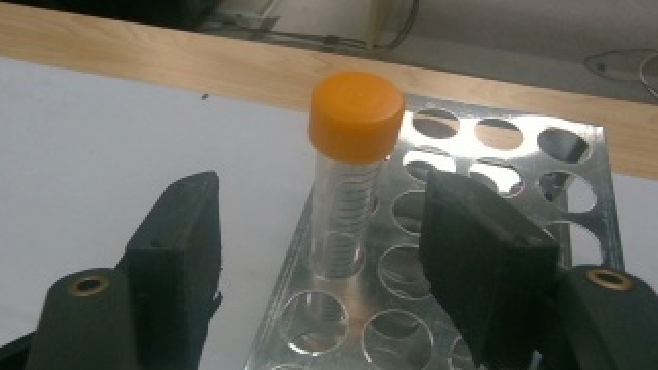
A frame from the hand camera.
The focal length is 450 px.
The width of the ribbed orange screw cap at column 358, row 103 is 0.020 meters.
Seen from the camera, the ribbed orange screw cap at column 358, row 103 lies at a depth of 0.095 meters.
